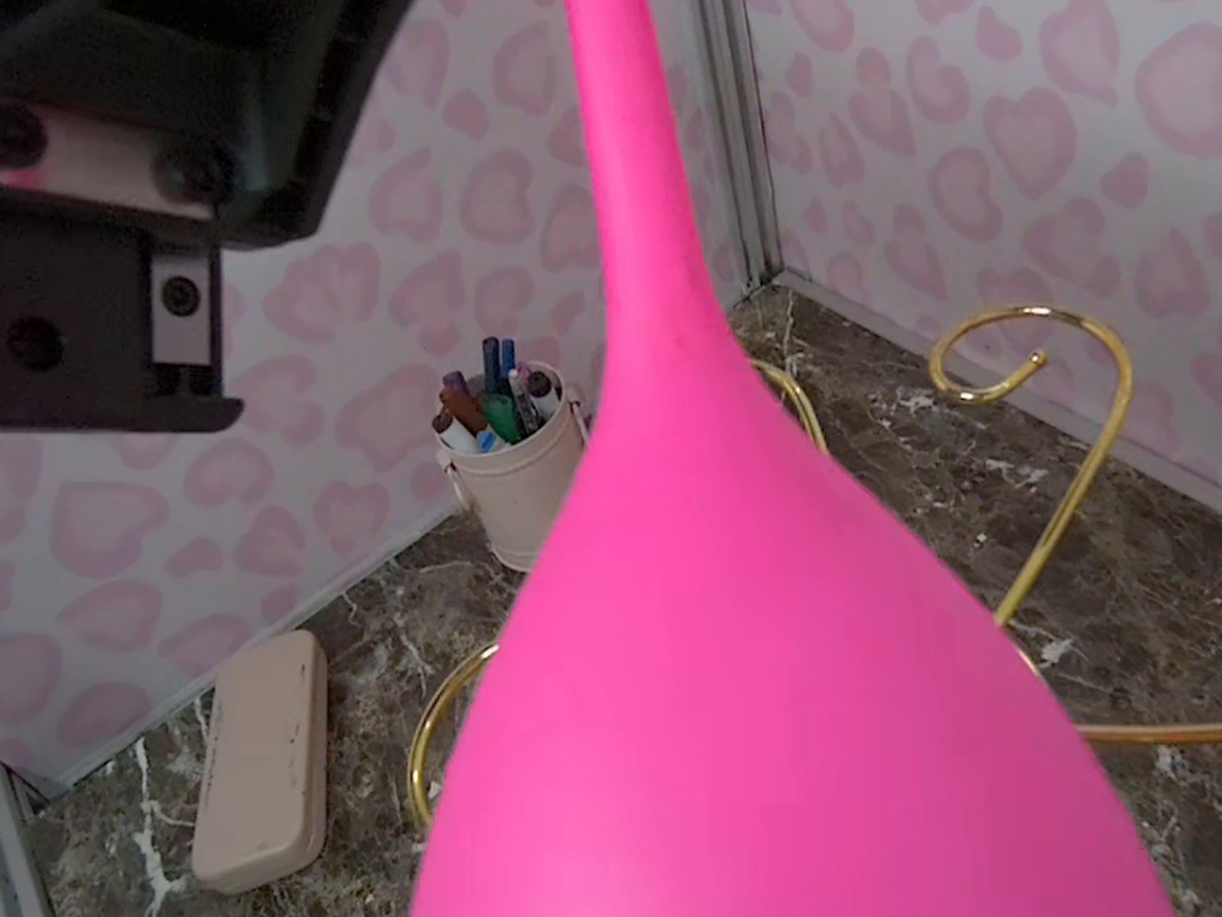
To tow the beige case located at (259,814) further from the centre of the photo, which side of it should the rope be tied to, left or right? -> Left.
Would the horizontal pixel coordinate of the centre be larger than that of the beige case located at (259,814)? -> Yes.
